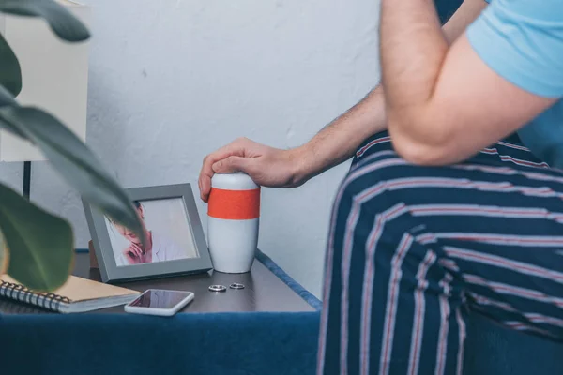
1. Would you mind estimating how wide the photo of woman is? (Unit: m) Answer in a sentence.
The photo of woman has a width of 0.11 meters.
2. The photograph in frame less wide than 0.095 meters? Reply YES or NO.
NO
